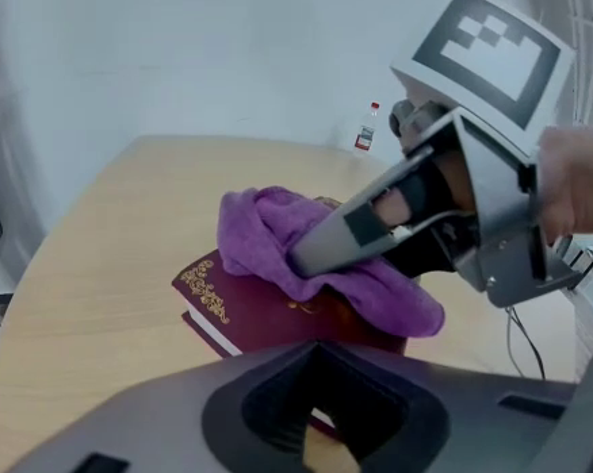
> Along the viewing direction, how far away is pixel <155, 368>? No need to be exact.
~11 cm
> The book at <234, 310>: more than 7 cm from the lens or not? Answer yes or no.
Yes
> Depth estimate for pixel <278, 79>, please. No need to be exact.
~63 cm
